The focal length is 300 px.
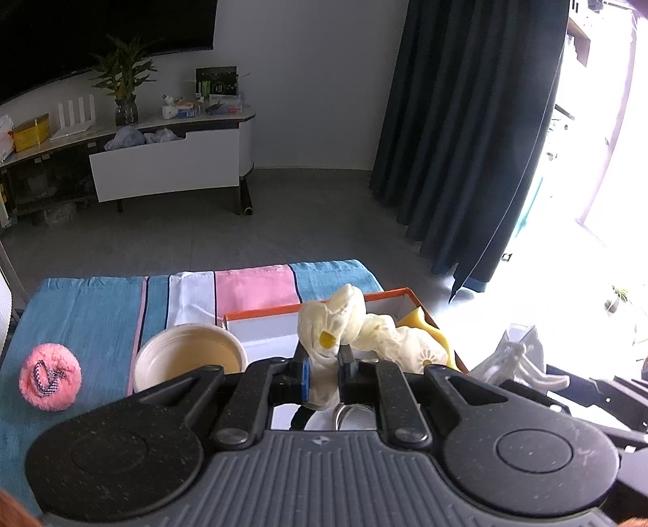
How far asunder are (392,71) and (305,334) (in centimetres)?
166.9

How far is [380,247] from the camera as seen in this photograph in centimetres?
124.2

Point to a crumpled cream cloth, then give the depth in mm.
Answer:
(344, 320), 124 mm

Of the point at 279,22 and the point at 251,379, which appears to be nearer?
the point at 251,379

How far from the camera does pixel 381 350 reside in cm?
12.4

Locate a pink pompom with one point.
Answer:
(50, 377)

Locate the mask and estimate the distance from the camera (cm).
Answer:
[514, 357], 16.2 cm

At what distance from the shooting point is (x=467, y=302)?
1.039 m

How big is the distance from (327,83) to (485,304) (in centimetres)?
126.7

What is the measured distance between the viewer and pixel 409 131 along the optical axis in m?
1.223

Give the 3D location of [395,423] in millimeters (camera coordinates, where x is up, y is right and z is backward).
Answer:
(-35, 17, -64)

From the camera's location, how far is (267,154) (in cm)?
151.1

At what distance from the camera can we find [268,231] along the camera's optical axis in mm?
1236

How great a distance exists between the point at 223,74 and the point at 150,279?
3.826 ft

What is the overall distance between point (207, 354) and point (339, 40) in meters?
1.540

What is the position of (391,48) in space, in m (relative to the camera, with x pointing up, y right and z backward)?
(1.189, 0.356, -1.211)

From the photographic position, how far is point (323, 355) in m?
0.122

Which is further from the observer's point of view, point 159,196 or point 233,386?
point 159,196

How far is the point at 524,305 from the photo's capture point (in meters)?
1.079

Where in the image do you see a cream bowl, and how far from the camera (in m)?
[188,357], 0.228 m
